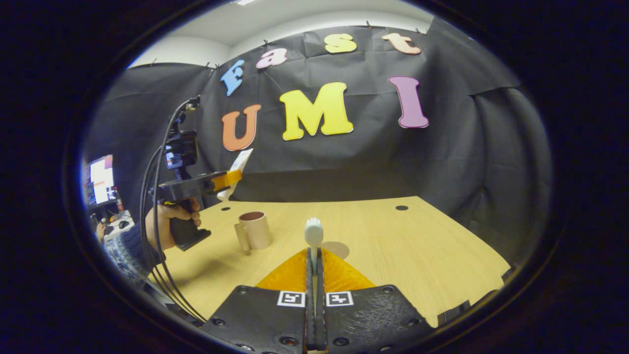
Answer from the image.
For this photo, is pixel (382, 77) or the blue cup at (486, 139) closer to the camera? There isn't a blue cup in this view.
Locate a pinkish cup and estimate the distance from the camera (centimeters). (254, 229), 34.6 cm
